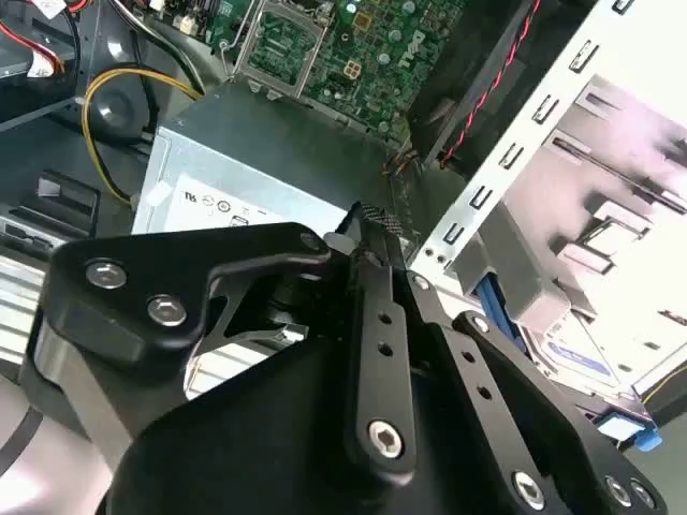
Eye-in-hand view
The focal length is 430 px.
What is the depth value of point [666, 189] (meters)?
0.348m
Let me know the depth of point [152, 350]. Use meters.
0.066m
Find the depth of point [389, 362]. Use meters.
0.081m
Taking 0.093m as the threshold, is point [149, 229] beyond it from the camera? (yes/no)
yes
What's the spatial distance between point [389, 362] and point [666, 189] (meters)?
0.380m
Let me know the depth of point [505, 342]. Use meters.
0.113m
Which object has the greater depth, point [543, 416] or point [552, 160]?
point [552, 160]
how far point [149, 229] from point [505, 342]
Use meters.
0.195m
